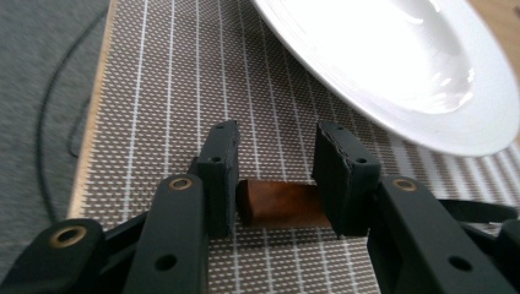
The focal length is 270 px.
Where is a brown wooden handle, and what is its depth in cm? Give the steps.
Location: (279, 205)
Edges: (283, 181), (283, 227)
Size in the image = 227 - 181 = 46 px
Physical size ≈ 1.5 cm
Depth = focal length * physical size / size in the image = 270 * 1.5 / 46 = 8.8 cm
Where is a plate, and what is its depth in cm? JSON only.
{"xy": [399, 60], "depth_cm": 18.9}
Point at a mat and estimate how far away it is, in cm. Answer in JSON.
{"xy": [166, 92], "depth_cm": 11.5}
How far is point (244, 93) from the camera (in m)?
0.132
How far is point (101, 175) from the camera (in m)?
0.092
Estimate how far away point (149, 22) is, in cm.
12.7
